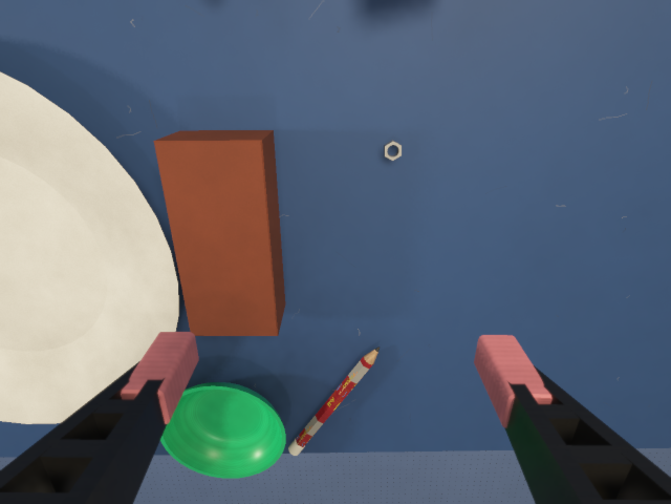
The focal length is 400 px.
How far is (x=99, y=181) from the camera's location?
22.9cm

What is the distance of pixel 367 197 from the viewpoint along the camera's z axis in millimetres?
246

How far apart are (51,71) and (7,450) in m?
0.323

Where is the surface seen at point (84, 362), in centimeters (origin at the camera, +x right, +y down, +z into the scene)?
(-18.3, 8.1, 29.1)

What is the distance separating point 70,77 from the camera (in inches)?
8.65

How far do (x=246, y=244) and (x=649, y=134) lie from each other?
0.237 metres

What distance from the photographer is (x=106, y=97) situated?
0.734ft

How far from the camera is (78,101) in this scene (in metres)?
0.225

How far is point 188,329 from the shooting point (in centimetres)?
28.9

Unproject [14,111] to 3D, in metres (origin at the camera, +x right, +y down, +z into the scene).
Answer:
(-0.171, -0.075, 0.213)

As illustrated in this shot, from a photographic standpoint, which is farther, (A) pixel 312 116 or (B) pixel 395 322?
(B) pixel 395 322

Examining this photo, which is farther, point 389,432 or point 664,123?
point 389,432

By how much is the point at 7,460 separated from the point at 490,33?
196.0 cm

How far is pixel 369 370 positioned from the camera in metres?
0.302

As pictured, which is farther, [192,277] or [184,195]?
[192,277]

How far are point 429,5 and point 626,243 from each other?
0.625 feet

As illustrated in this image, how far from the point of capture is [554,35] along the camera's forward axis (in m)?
0.208
